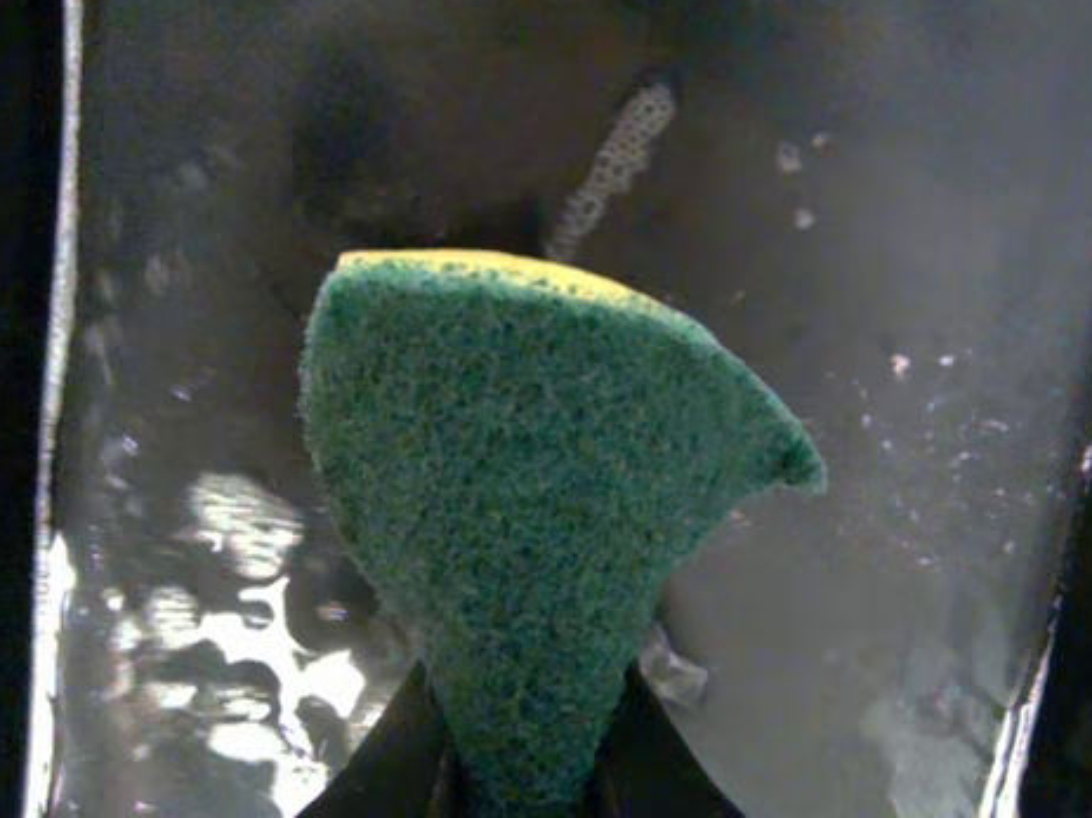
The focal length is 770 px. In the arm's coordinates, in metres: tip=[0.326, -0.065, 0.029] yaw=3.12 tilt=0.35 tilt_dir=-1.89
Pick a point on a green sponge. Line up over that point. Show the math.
Green sponge: at (520, 512)
Where the gripper would land: (517, 665)
Error right in the image ≈ -0.003 m
Error up in the image ≈ 0.026 m
Image right, in the arm's axes = (cos(yaw), sin(yaw)) = (cos(3.12), sin(3.12)) = (-1.000, 0.022)
Image up, in the arm's axes = (-sin(yaw), cos(yaw)) = (-0.022, -1.000)
Move = error right * image right + error up * image up = -0.003 * (-1.000, 0.022) + 0.026 * (-0.022, -1.000) = (0.002, -0.026) m
Target = tip + move = (0.326, -0.065) + (0.002, -0.026) = (0.328, -0.091) m
Length of the move = sqrt(0.002^2 + (-0.026)^2) = 0.026 m
Already lined up (within 0.02 m)? 0.026 >= 0.02, so no
